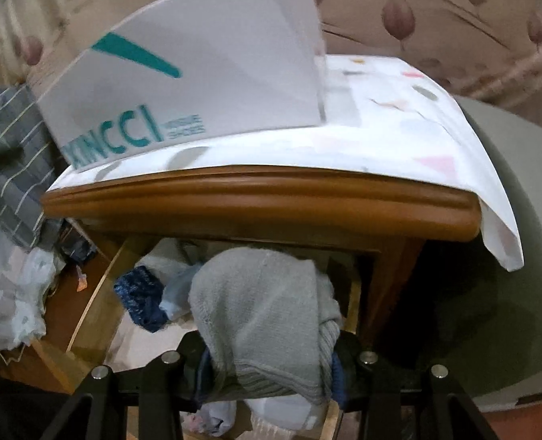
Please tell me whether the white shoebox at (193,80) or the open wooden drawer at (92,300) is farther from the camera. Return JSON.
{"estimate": "open wooden drawer"}
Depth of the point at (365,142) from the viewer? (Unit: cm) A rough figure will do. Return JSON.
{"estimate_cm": 13}
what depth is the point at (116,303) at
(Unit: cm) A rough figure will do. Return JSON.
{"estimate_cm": 33}
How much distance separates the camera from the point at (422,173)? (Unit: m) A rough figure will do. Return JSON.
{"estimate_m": 0.10}
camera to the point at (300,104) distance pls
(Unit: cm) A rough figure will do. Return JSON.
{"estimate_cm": 14}
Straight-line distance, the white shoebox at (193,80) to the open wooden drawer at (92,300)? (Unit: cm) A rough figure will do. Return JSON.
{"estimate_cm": 34}
